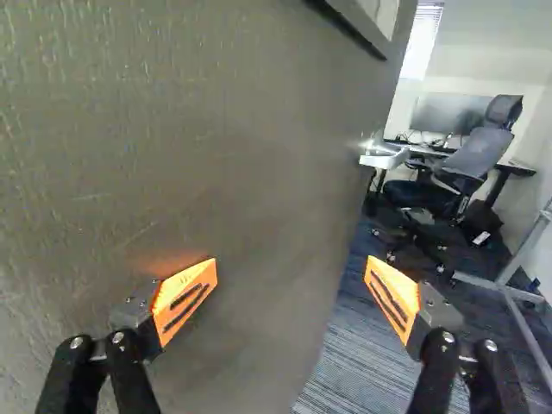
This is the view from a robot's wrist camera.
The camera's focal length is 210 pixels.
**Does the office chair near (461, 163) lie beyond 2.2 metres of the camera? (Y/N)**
N

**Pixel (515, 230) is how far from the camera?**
1.77 metres

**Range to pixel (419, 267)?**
1.59 metres

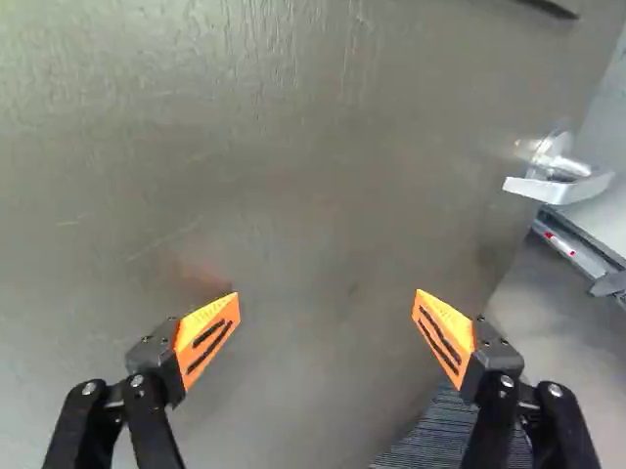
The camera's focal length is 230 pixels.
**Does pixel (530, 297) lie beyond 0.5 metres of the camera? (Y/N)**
Y

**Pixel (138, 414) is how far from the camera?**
0.09 metres

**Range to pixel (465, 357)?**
0.12 metres

